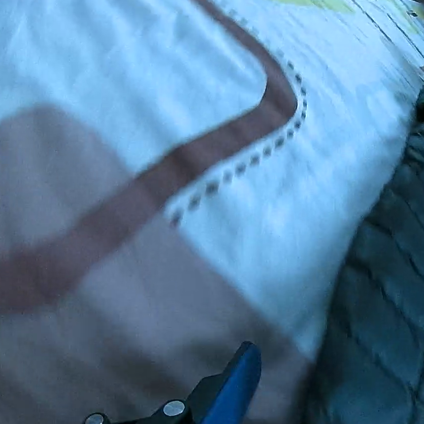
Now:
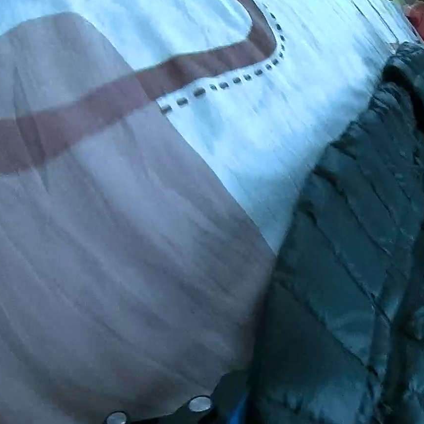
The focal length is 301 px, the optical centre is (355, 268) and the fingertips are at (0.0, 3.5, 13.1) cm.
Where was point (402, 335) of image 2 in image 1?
out of view
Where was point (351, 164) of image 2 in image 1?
[387, 241]
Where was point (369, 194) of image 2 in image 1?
[407, 270]
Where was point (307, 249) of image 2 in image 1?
[342, 369]
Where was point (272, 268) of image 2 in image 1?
[308, 382]
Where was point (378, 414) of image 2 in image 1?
out of view
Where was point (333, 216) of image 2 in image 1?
[368, 314]
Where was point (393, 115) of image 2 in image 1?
out of view
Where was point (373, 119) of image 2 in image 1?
[408, 178]
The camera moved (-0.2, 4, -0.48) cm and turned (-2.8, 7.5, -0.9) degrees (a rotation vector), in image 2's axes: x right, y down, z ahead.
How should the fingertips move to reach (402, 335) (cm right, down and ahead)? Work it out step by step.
Match in image 1: out of view, so can't triangulate
Estimated depth: about 18.1 cm
Right of the camera = (x - centre x) * depth / focal length = (402 - 355) * 18.1 / 301 = 2.8 cm
Down from the camera = (y - centre y) * depth / focal length = (335 - 268) * 18.1 / 301 = 4.0 cm
From the fingertips = (right, down, depth) - fingertips = (2.8, 4.0, 18.1) - (0.0, 3.5, 13.1) = (2.8, 0.5, 5.0) cm
Would closing now pinch that exact spot? no
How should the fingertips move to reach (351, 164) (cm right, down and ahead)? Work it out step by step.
Match in image 1: (387, 241)
Lens distortion: small
With the camera's turn undone = (387, 241) rotated by (2.8, -7.5, 0.9) degrees = (348, 226)
Shift in y = 226 - 164 = 62 px
Pixels from centre = 226 - 268 = -42 px
Depth = (focal length * move down - pixels from centre * move ahead) / shift = (301 * 4 - (-42) * (-0.48)) / 62 = (1204 - 20.16) / 62 = 1183.84 / 62 = 19.1 cm
Right of the camera: about -0.2 cm
Down from the camera: about -6.9 cm
From the fingertips = (right, down, depth) - fingertips = (-0.2, -6.9, 19.1) - (0.0, 3.5, 13.1) = (-0.2, -10.4, 6.0) cm
Would closing now pinch that exact spot? no
